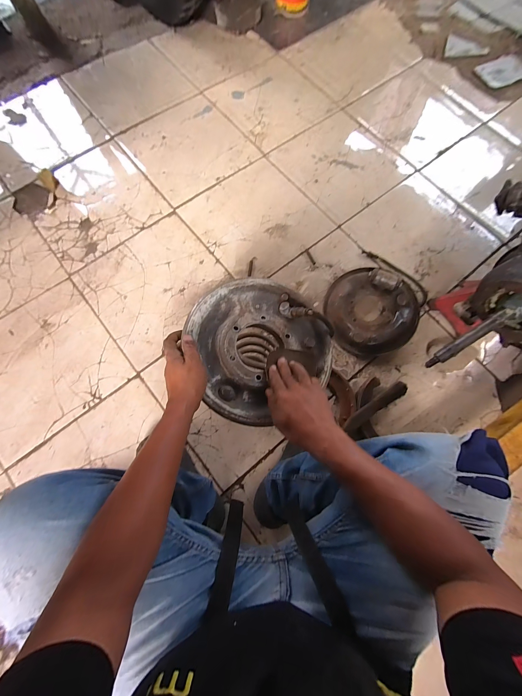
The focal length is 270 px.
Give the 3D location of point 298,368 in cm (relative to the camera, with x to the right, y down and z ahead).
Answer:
(6.5, 3.5, 46.5)

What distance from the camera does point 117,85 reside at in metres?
1.088

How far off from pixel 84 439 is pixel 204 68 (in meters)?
1.467

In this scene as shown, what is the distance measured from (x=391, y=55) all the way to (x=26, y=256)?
1.640 meters

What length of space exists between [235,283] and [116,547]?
1.358ft

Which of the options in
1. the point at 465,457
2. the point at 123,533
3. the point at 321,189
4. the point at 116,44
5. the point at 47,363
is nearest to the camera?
the point at 123,533

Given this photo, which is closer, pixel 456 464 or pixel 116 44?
pixel 456 464

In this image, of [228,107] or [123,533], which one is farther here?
[228,107]

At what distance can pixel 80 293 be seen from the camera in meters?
0.858

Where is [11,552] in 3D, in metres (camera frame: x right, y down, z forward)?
(-0.250, 0.206, 0.271)

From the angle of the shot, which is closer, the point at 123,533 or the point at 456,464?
the point at 123,533

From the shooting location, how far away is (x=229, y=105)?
105.9cm

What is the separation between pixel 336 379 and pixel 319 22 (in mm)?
1621

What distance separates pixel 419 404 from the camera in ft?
2.564

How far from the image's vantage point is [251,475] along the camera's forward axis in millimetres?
715

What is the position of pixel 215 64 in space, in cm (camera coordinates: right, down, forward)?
(-18.8, -117.4, 111.5)

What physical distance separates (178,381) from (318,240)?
733 mm

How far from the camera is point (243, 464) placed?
720 millimetres

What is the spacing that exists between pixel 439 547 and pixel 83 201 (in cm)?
127.2

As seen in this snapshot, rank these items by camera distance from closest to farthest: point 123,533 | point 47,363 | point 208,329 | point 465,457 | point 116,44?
point 123,533 → point 465,457 → point 208,329 → point 47,363 → point 116,44

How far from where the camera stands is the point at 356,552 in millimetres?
370

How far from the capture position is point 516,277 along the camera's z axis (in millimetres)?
491

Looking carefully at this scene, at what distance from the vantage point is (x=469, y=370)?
0.805 m
